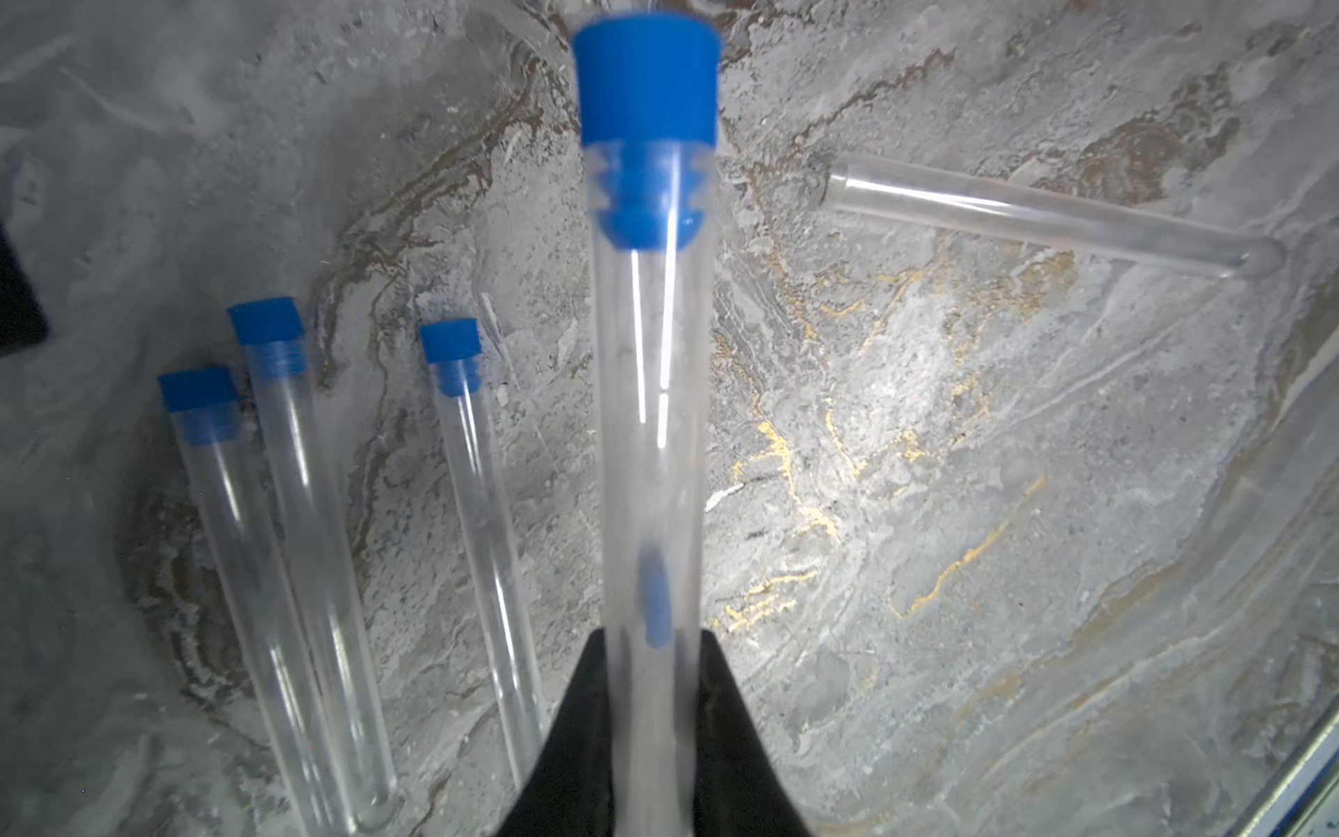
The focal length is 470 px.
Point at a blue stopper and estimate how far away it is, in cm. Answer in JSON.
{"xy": [197, 393], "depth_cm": 13.4}
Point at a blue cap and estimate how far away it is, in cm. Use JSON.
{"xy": [267, 321], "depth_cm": 13.2}
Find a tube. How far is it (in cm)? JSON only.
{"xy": [876, 187], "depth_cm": 15.0}
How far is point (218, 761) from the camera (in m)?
0.157
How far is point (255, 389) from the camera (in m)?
0.145
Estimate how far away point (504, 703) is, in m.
0.160
